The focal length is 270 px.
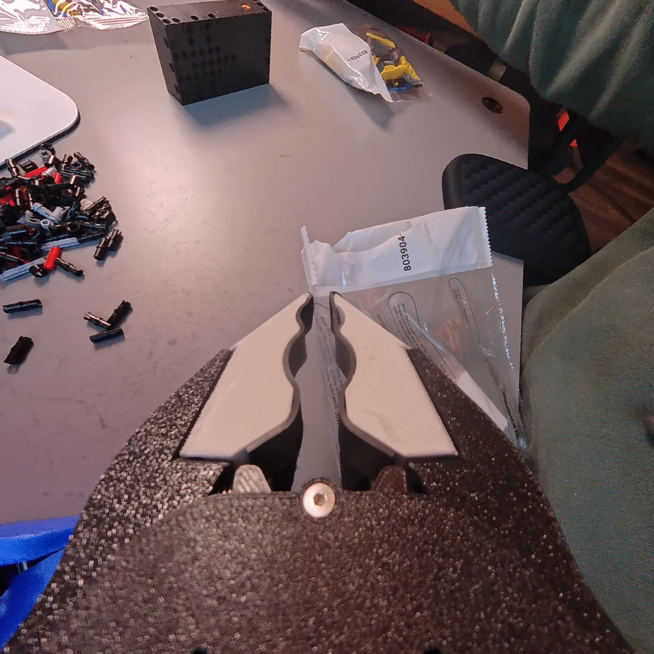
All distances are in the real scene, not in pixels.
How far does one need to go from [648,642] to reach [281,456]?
0.228 meters

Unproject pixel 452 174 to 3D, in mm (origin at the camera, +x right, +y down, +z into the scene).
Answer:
(135, -165, 296)

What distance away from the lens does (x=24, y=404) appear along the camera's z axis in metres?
0.148

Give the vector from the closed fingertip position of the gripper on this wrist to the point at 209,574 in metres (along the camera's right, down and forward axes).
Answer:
(-0.018, 0.053, -0.110)

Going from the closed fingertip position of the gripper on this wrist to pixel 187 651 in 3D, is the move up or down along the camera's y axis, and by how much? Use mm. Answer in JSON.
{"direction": "down", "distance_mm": 57}

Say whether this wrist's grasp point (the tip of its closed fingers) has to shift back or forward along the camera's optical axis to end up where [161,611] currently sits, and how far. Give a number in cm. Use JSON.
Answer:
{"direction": "back", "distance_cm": 11.3}

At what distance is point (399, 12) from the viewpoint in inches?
17.10

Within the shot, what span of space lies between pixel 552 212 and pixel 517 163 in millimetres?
102

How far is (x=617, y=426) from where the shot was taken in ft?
0.558

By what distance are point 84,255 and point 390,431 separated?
22.7cm

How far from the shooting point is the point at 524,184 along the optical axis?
0.313 metres

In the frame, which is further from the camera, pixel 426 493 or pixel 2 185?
pixel 2 185

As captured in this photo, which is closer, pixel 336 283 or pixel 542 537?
pixel 542 537

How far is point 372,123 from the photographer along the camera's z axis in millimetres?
320

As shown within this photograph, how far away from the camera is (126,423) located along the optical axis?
0.156 metres

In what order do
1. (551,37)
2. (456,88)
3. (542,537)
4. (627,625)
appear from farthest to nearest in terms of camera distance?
(456,88)
(551,37)
(627,625)
(542,537)

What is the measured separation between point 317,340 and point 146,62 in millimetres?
325

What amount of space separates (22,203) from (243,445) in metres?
0.236

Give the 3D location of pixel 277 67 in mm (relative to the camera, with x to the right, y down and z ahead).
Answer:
(-57, -298, 316)

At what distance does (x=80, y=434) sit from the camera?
14.9 cm

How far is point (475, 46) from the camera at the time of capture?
0.449 m

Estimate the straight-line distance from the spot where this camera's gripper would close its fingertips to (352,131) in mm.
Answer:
255

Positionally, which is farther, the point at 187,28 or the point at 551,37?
the point at 551,37

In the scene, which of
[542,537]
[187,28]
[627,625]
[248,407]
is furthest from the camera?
[187,28]

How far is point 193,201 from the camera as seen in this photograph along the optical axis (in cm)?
22.2

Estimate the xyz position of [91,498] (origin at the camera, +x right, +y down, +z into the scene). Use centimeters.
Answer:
(-4.9, 3.6, 5.7)

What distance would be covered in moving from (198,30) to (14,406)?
302 millimetres
